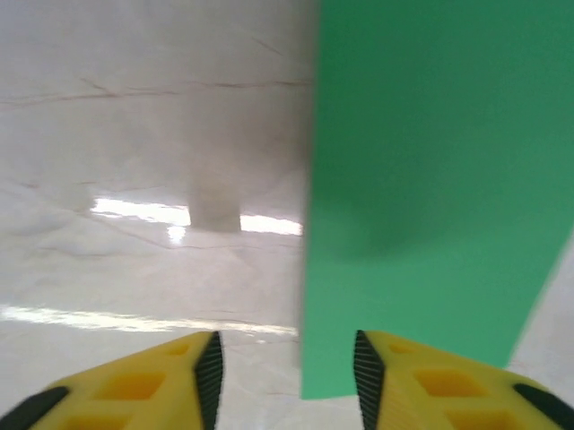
the spot at (474, 279) camera range (centimeters): 13.2
depth reading for the spot at (569, 191) (centimeters): 11.5
viewer distance to the spot at (337, 73) (centimeters): 9.4
camera range to the spot at (335, 181) (centimeters): 11.0
the spot at (204, 204) depth from viewpoint (centimeters): 11.2
nearest pick (the spot at (501, 259), the spot at (235, 59)): spot at (235, 59)
Euclidean distance the spot at (335, 181) to the spot at (501, 259) (centimeters): 7.1
